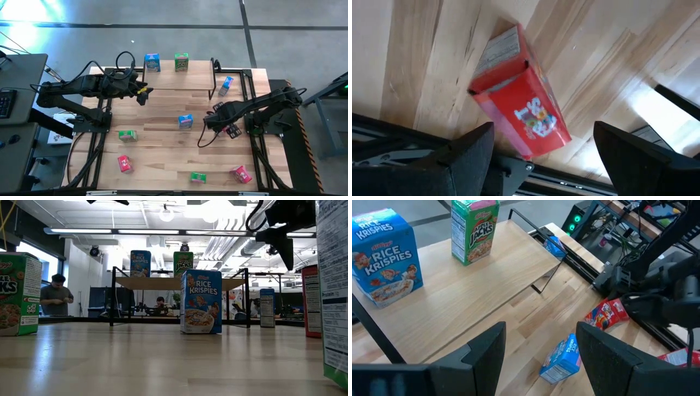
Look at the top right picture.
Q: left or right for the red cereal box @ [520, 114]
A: left
